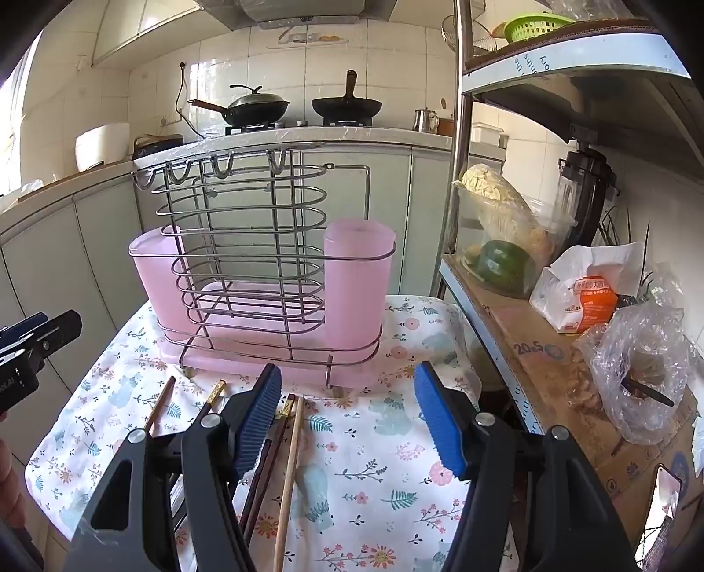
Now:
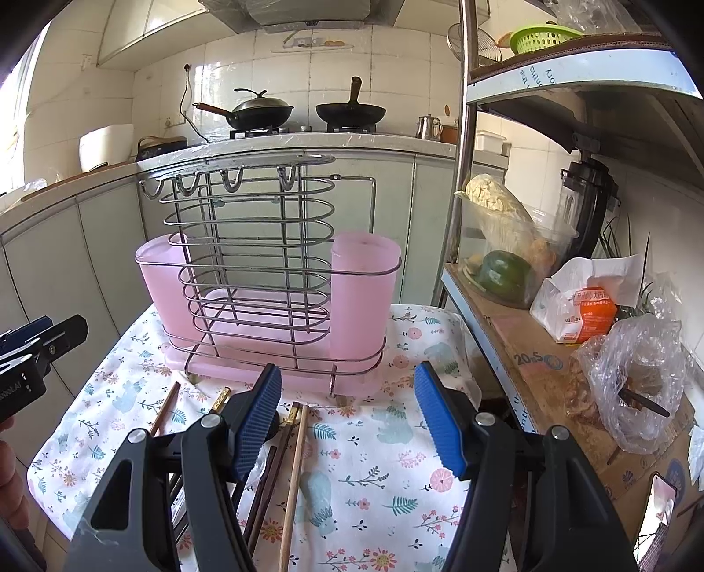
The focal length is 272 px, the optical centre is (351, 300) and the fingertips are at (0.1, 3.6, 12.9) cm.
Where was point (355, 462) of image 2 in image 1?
[352, 454]
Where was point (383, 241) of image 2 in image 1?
[377, 227]
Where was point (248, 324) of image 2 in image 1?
[243, 315]
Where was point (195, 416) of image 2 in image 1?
[191, 411]
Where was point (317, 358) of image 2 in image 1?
[313, 348]
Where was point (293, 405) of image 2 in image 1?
[288, 397]
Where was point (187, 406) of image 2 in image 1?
[182, 400]
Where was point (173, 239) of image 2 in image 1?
[165, 230]
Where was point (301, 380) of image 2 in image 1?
[297, 372]
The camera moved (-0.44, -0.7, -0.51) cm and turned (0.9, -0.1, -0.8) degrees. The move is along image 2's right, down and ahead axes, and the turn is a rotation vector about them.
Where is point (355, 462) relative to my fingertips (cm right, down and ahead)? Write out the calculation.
Match in image 1: (352, 454)
Lens distortion: too large to triangulate
Depth ≈ 22.1 cm
Right of the camera ≈ 0.4 cm
Down from the camera ≈ 15.1 cm
Offset = (right, down, depth) − fingertips = (0.4, 15.1, 22.1) − (0.1, 3.6, 12.9) = (0.3, 11.5, 9.2) cm
Would the fingertips close on that exact spot? no
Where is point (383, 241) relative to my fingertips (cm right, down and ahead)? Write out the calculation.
Match in image 1: (377, 227)
Lens distortion: small
With the camera's turn undone = (377, 227) rotated by (-0.9, 0.1, 0.8) degrees = (378, 232)
Shift in y = 232 − 241 = -9 px, too small to triangulate
Depth ≈ 23.1 cm
Right of the camera = (x − centre x) × depth ÷ focal length = (383 − 351) × 23.1 ÷ 272 = 2.7 cm
Down from the camera = (y − centre y) × depth ÷ focal length = (241 − 300) × 23.1 ÷ 272 = -5.0 cm
Offset = (right, down, depth) − fingertips = (2.7, -5.0, 23.1) − (0.1, 3.6, 12.9) = (2.6, -8.6, 10.2) cm
Would the fingertips close on that exact spot? no
